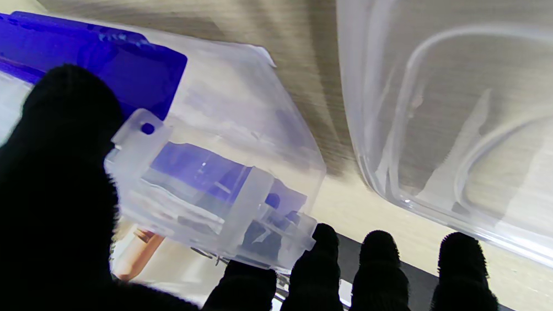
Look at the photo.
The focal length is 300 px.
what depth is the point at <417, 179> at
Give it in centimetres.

The camera sees the point at <417, 179> at a depth of 14.2 centimetres.

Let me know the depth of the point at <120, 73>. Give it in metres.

Relative to the camera, the point at <120, 73> sits at a depth of 0.104 metres.

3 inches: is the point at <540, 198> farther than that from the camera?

Yes

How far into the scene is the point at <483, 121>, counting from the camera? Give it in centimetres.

The camera sees the point at <483, 121> at a depth of 8.4 centimetres.

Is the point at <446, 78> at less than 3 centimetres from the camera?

No

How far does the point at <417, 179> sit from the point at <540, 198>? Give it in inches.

The real-world distance between the point at <540, 198> and the point at <417, 179> is approximately 1.8 inches.

